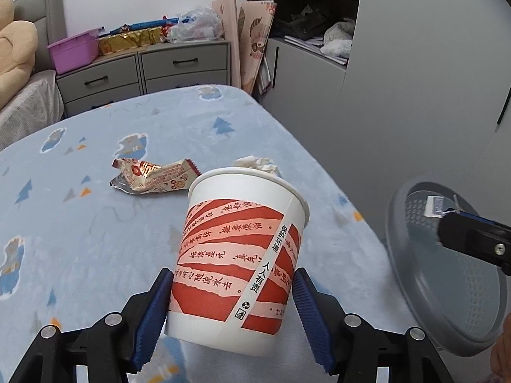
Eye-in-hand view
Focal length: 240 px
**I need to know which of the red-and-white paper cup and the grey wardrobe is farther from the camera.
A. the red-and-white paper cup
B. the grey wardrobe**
B

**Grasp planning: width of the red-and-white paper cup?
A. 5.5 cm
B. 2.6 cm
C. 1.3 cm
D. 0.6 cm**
A

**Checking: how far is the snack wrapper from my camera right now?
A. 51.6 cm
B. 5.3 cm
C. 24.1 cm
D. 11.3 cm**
C

